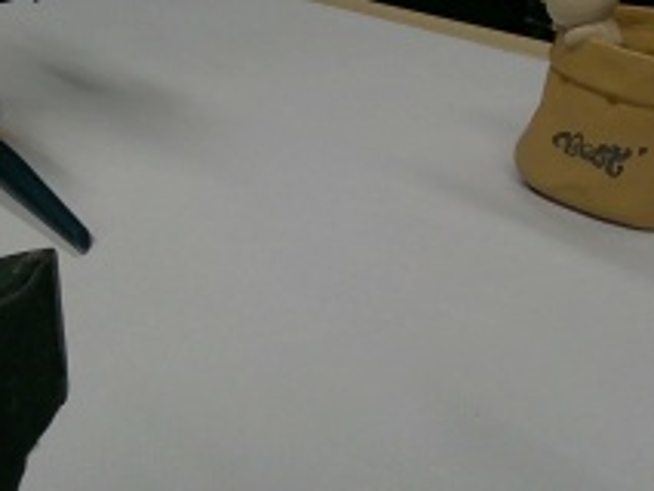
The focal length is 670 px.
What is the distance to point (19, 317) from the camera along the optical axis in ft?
0.242

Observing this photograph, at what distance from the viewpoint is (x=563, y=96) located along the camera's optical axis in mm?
283

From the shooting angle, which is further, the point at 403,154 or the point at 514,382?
the point at 403,154

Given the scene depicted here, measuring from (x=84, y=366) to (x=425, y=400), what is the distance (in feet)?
0.378

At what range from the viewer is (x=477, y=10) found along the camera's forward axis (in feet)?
4.856

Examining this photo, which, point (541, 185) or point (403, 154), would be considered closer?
point (541, 185)

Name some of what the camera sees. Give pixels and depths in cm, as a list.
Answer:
- holder (634, 115): 26.5 cm

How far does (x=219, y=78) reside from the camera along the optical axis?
43.5 cm

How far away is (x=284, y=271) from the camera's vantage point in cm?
27.0

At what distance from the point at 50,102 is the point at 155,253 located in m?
0.185

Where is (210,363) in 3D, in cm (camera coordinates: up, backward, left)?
(-4.0, -22.9, 4.0)

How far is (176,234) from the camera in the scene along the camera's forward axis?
29.1 cm

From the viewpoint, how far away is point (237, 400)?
0.216m

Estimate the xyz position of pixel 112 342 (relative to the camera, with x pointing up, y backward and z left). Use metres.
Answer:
(-0.034, -0.237, 0.076)

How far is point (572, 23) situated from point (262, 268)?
16.0 cm

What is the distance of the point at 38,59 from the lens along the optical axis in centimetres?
46.6

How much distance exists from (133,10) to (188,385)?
1.422 feet
